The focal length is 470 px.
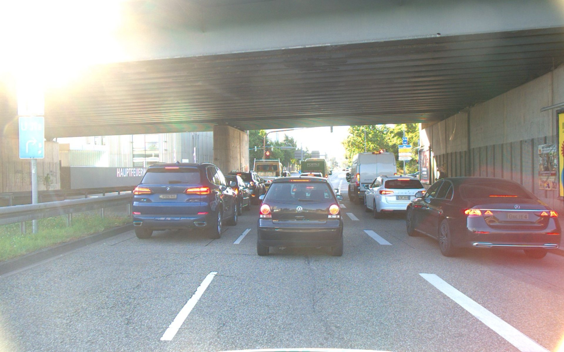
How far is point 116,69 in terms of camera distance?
16639mm

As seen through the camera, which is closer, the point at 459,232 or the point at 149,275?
the point at 149,275

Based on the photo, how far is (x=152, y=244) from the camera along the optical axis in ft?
33.8

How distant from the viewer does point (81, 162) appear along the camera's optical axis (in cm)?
5262

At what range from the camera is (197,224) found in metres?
10.4

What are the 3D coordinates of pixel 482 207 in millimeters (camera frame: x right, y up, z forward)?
(3395, -566, 8215)

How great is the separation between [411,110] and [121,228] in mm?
24140

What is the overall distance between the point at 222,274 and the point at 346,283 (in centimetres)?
192

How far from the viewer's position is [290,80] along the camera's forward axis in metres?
19.4

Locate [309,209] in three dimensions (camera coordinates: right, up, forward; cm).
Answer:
(42, -62, 851)

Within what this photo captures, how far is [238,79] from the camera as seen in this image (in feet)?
61.6

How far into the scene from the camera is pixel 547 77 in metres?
16.1

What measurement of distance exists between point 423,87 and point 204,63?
1048cm

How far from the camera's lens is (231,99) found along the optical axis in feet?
79.8

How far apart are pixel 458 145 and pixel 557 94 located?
12391 mm

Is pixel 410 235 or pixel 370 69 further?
pixel 370 69

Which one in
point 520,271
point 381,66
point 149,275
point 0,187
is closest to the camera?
point 149,275

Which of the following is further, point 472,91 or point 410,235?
point 472,91

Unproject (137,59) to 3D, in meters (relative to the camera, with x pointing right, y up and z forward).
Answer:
(-4.88, 3.55, 15.52)

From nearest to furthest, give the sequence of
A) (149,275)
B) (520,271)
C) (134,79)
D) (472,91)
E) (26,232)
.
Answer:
(149,275) → (520,271) → (26,232) → (134,79) → (472,91)

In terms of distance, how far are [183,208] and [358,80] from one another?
38.2 ft

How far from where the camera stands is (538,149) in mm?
16997

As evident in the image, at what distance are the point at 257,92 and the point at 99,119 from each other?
14783 mm
